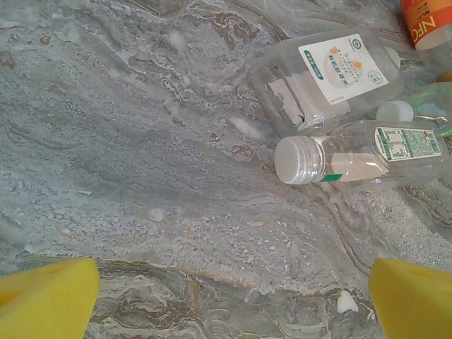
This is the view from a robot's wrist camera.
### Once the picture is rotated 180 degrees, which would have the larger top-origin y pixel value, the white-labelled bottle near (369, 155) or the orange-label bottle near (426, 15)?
the orange-label bottle

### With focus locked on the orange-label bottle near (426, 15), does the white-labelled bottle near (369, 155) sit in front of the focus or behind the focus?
in front of the focus

